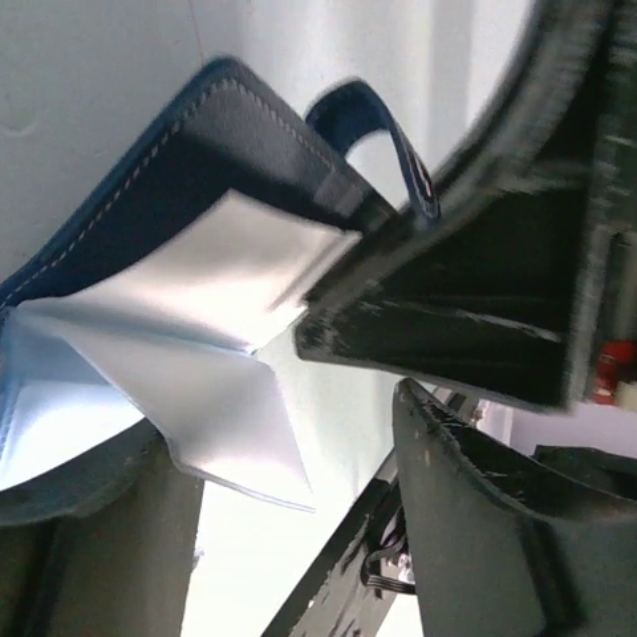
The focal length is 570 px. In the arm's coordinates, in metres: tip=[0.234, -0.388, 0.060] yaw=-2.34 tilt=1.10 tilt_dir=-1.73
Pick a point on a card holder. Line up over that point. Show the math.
Card holder: at (122, 328)
Spot straight below the gripper: (202, 365)
Offset right in the image ≈ -0.016 m
Offset up in the image ≈ 0.014 m
Image right, in the arm's axes = (cos(yaw), sin(yaw)) = (cos(-2.34), sin(-2.34)) = (-0.696, -0.718)
Image up, in the arm's axes = (-sin(yaw), cos(yaw)) = (0.718, -0.696)
Move = offset right × image right + offset up × image up = -0.016 × (-0.696, -0.718) + 0.014 × (0.718, -0.696) = (0.021, 0.002) m
New position = tip + move = (0.234, -0.388) + (0.021, 0.002) = (0.255, -0.386) m
Distance to move = √(0.021² + 0.002²) = 0.021 m
Already lined up (within 0.02 m)? 0.021 ≥ 0.02, so no
